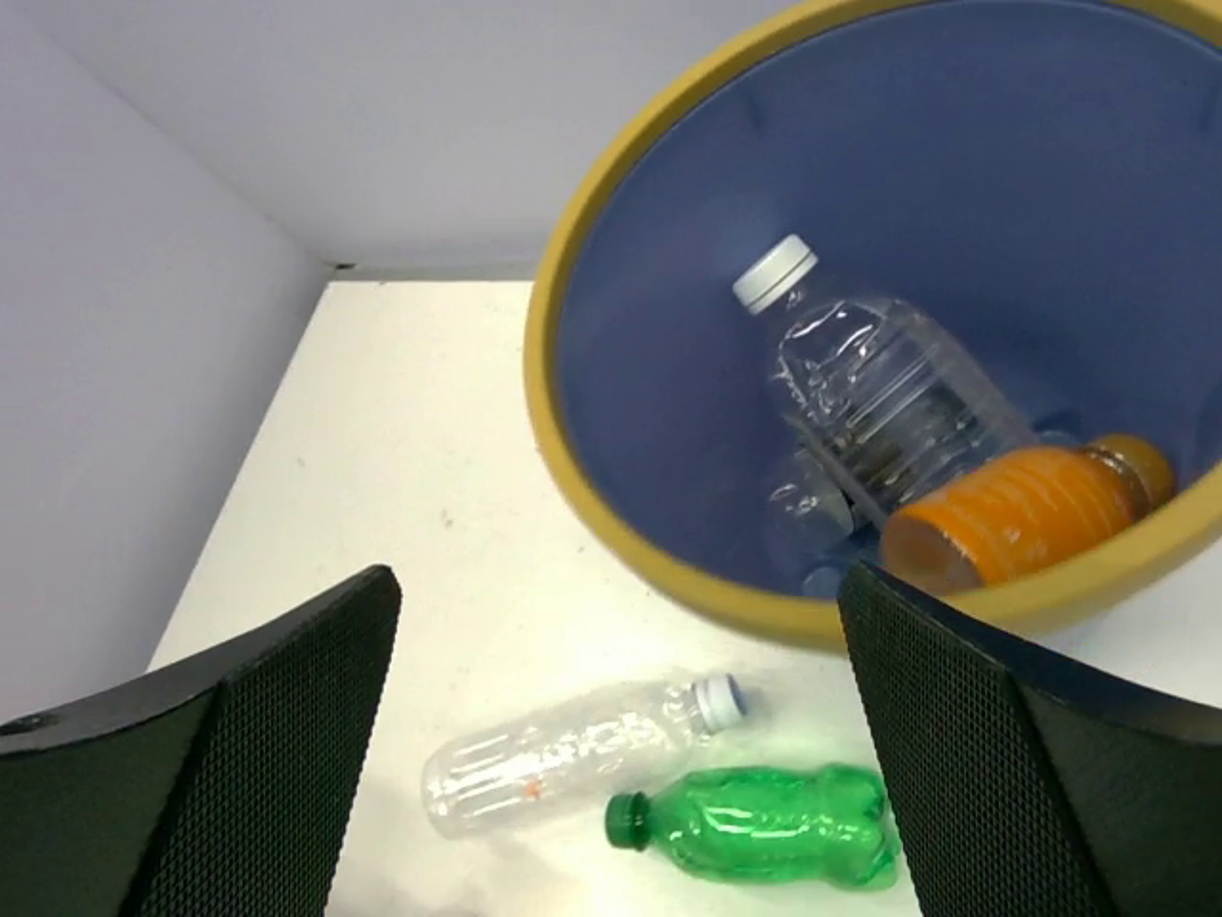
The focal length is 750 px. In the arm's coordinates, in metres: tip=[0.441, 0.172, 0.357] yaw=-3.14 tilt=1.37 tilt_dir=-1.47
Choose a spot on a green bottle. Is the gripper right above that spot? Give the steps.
Green bottle: pixel (774, 826)
Spot straight below the gripper: (743, 647)
Offset right in the image ≈ -0.055 m (as if seen from straight overhead; perspective puts the point's pixel right of the landing spot)
Offset up in the image ≈ -0.041 m
Image right, in the arm's axes = (cos(yaw), sin(yaw)) = (cos(-3.14), sin(-3.14)) = (-1.000, -0.002)
Image up, in the arm's axes = (-sin(yaw), cos(yaw)) = (0.002, -1.000)
Move = offset right × image right + offset up × image up = -0.055 × (-1.000, -0.002) + (-0.041) × (0.002, -1.000) = (0.055, 0.041) m
Target = tip + move = (0.441, 0.172) + (0.055, 0.041) = (0.496, 0.213) m
Distance to move = √(0.055² + 0.041²) = 0.069 m
Lined up (within 0.02 m)? 0.069 ≥ 0.02, so no
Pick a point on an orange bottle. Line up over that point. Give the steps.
Orange bottle: pixel (1012, 512)
Spot straight below the gripper: (743, 647)
Offset right in the image ≈ 0.080 m
Offset up in the image ≈ 0.052 m
Image right, in the arm's axes = (cos(yaw), sin(yaw)) = (cos(-3.14), sin(-3.14)) = (-1.000, -0.002)
Image up, in the arm's axes = (-sin(yaw), cos(yaw)) = (0.002, -1.000)
Move = offset right × image right + offset up × image up = 0.080 × (-1.000, -0.002) + 0.052 × (0.002, -1.000) = (-0.080, -0.052) m
Target = tip + move = (0.441, 0.172) + (-0.080, -0.052) = (0.361, 0.120) m
Distance to move = √((-0.080)² + (-0.052)²) = 0.095 m
Lined up to begin with (within 0.02 m)? 0.095 ≥ 0.02, so no
